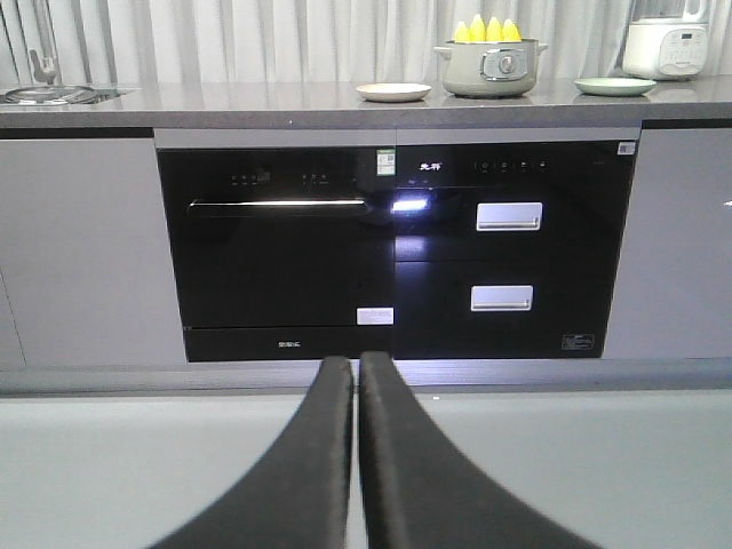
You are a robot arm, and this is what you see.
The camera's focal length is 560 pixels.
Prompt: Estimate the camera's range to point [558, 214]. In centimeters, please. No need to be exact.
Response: Maybe 144 cm.

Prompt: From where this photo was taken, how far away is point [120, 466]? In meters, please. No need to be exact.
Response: Maybe 1.37 m.

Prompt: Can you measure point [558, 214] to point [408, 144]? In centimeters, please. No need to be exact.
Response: Close to 42 cm.

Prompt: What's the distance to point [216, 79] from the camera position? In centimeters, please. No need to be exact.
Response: 192 cm from the camera.

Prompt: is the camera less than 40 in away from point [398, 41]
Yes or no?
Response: no

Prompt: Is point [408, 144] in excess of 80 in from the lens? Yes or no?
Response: no

